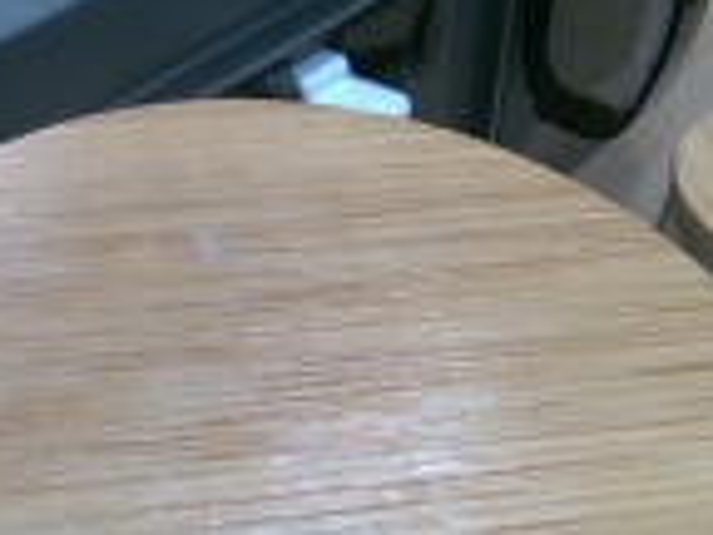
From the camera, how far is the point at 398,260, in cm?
I'd say 8.4 centimeters.
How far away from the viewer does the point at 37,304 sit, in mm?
I'd estimate 75 millimeters.
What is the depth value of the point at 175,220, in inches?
Close to 3.3 inches.
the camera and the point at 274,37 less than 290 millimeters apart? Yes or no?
yes
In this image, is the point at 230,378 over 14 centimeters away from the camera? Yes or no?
no
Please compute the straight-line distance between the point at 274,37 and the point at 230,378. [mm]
It comes to 117 millimeters.
